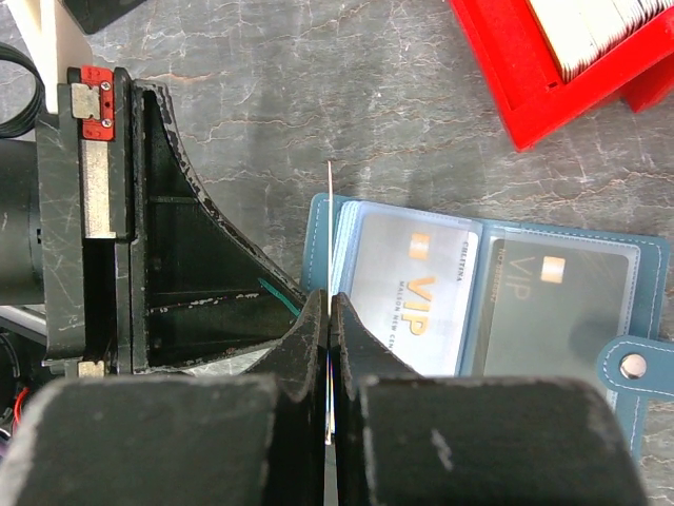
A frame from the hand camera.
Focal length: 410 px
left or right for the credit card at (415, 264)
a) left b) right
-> b
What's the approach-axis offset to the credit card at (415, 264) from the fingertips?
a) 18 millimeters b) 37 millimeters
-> b
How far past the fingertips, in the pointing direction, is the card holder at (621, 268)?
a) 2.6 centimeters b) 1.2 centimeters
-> a
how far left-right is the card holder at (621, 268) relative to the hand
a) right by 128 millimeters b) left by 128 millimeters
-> a
